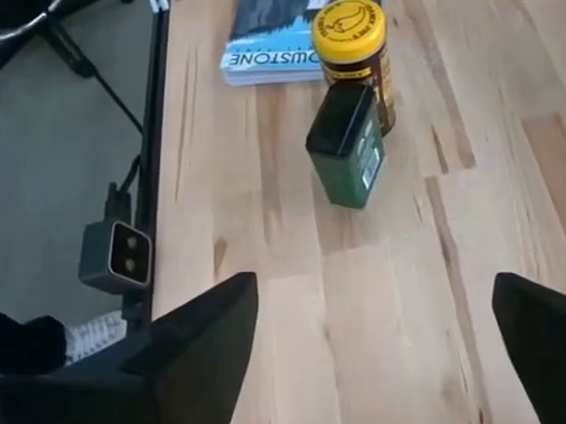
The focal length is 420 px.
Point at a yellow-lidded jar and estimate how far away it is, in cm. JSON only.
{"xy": [349, 22], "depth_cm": 27.0}
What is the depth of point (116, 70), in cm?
161.4
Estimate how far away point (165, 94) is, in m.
0.429
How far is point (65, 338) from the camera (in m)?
1.031
